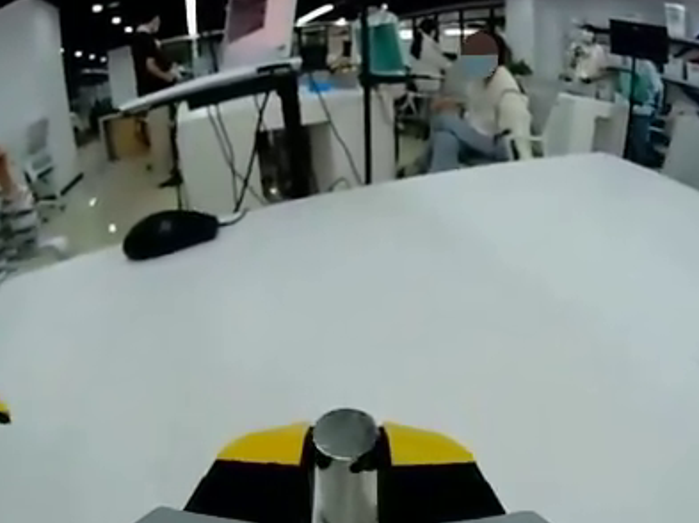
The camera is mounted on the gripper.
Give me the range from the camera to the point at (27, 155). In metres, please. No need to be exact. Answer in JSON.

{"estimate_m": 2.40}

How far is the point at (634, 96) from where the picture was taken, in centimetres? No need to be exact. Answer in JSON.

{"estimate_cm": 254}

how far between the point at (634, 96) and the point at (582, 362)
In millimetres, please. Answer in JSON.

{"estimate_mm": 3805}

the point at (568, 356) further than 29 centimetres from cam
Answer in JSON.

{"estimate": false}

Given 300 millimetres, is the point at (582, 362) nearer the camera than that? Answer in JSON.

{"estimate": true}

